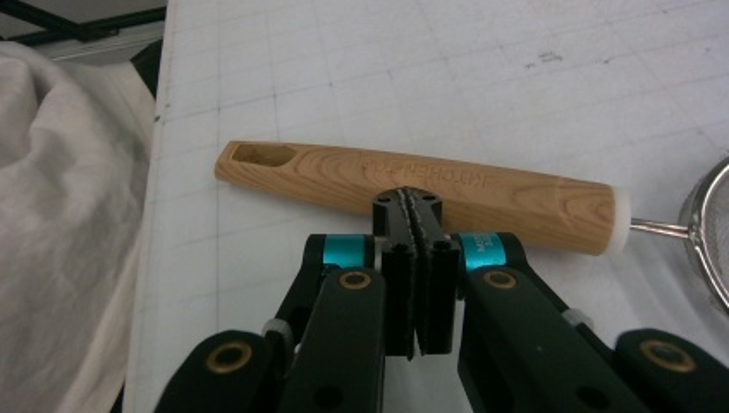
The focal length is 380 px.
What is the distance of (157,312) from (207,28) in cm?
13.9

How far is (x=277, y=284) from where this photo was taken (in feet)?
0.38

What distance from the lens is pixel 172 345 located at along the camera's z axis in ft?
0.36

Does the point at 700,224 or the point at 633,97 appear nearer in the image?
the point at 700,224

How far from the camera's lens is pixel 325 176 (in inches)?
4.50

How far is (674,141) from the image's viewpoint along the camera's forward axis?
0.12 m

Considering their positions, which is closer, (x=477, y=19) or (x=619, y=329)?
(x=619, y=329)

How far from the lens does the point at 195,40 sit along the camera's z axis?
0.18 m

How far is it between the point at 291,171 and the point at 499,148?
7.2cm

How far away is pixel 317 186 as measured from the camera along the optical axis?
0.389ft

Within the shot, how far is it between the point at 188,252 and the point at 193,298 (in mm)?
17

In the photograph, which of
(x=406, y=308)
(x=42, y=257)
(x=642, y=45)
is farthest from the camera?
(x=42, y=257)

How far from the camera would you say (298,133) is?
0.14m

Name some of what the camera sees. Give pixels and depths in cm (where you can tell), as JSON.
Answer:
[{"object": "handle", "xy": [344, 172], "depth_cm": 10.4}, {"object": "mesh bowl", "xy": [709, 233]}]

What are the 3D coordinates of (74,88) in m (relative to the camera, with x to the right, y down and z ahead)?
(-0.186, -0.075, 0.238)

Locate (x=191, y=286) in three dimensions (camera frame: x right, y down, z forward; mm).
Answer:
(-54, 25, 118)

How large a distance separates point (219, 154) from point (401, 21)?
0.10 metres

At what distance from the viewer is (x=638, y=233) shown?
0.364 ft
